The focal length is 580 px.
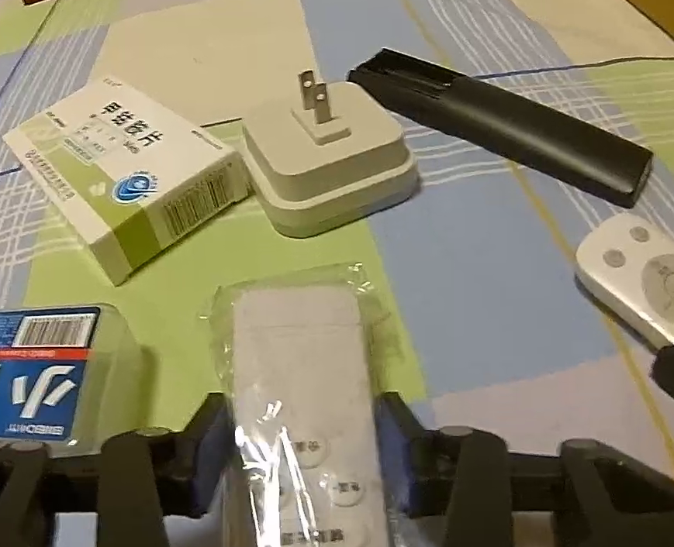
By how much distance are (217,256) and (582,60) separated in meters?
0.235

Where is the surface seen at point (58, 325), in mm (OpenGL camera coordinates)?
(-87, -17, -166)

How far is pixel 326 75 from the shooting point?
30.4cm

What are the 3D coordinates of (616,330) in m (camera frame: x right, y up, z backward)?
(0.097, -0.020, -0.183)

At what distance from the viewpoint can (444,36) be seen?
0.323 m

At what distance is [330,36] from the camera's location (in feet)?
1.092

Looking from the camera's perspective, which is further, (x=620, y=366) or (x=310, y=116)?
(x=310, y=116)

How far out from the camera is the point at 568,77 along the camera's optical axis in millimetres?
287

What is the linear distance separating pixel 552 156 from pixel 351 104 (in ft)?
0.292

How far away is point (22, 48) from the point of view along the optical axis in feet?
1.263

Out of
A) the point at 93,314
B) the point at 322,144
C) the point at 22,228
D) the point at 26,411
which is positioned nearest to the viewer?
the point at 26,411

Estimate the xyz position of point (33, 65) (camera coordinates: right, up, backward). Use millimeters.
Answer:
(-219, 152, -360)

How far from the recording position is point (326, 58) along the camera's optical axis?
0.316 metres

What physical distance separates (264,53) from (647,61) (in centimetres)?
23.4

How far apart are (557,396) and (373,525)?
76mm

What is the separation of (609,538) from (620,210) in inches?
7.35

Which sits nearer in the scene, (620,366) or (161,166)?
(620,366)

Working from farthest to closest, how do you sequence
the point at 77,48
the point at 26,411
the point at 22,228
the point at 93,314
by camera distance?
1. the point at 77,48
2. the point at 22,228
3. the point at 93,314
4. the point at 26,411

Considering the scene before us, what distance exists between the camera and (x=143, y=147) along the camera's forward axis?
23.5 cm

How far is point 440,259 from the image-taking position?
0.212m

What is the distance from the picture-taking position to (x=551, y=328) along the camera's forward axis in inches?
7.39

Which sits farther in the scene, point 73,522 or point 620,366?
point 620,366

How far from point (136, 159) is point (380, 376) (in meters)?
0.136
